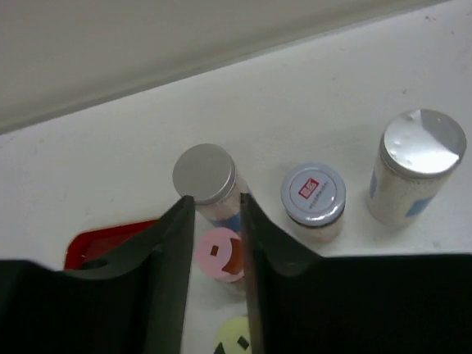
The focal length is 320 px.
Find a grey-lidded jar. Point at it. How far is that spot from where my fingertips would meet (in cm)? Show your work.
Where the fingertips would meet: at (216, 202), depth ≈ 14.9 cm
Grey-lidded jar: at (424, 142), depth ≈ 24.7 cm
Forward = object depth − fingertip depth = 24.7 − 14.9 = 9.8 cm
Right of the fingertips ≈ 15.7 cm
Down from the fingertips ≈ -3.3 cm
Distance = √(forward² + right² + down²) = √(9.8² + 15.7² + (-3.3)²) = 18.8 cm
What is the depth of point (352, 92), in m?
0.458
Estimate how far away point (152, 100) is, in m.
0.566
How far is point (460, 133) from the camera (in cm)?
24.1
